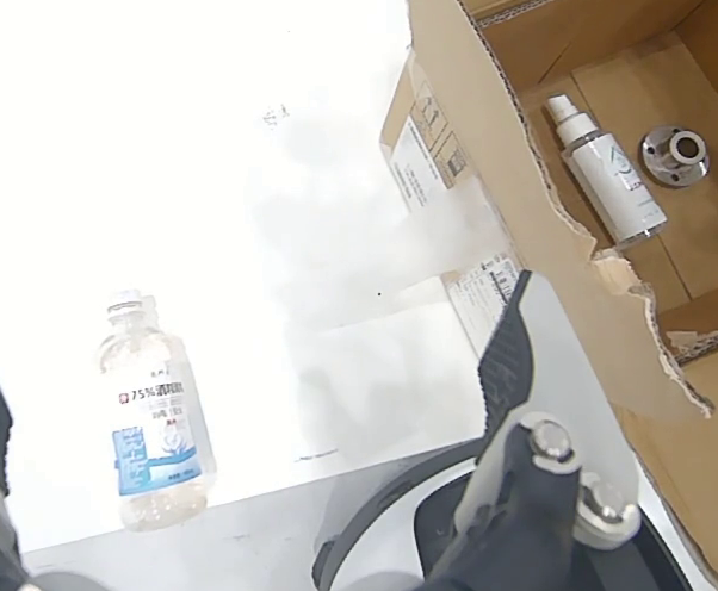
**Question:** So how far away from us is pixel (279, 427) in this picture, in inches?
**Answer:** roughly 18.9 in

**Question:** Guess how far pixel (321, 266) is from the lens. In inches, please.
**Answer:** roughly 19.6 in

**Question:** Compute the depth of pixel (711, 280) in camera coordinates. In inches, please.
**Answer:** roughly 20.7 in

